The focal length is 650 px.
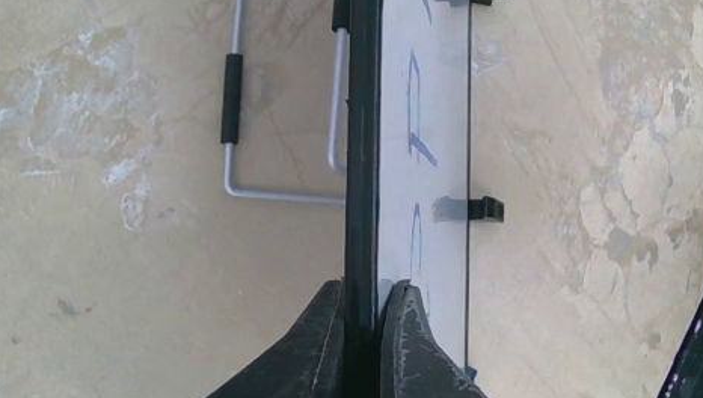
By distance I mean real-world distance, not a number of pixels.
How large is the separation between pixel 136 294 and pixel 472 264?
206mm

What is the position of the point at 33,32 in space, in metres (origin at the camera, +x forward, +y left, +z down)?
(0.363, 0.171, -0.090)

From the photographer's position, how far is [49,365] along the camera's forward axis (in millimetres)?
354

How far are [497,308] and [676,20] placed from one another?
0.894 ft

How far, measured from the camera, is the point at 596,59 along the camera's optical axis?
18.26 inches

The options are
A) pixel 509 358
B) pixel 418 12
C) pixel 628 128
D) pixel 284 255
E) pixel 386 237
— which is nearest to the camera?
pixel 386 237

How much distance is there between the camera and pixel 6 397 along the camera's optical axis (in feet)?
1.139

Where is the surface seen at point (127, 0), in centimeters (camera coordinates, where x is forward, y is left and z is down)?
(37.7, 12.7, -11.3)

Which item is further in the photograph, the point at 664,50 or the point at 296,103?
the point at 664,50

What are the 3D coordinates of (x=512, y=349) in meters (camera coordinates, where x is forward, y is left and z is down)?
(0.429, -0.108, 0.101)

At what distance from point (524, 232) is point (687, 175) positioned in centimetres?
15.3

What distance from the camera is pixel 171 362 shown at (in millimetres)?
370

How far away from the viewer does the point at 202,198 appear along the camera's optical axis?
0.381 metres

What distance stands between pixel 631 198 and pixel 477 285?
0.467 feet

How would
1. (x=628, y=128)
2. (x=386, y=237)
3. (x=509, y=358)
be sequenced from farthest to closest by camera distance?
(x=628, y=128) → (x=509, y=358) → (x=386, y=237)

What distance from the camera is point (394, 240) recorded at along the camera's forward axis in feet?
0.433

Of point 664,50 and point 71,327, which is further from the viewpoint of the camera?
point 664,50

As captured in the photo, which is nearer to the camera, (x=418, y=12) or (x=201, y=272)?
(x=418, y=12)

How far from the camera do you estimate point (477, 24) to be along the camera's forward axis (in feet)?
1.439

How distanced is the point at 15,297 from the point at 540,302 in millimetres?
317

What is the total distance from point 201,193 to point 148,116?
52 mm

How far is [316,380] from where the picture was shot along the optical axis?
0.090 metres

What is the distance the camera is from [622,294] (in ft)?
1.495
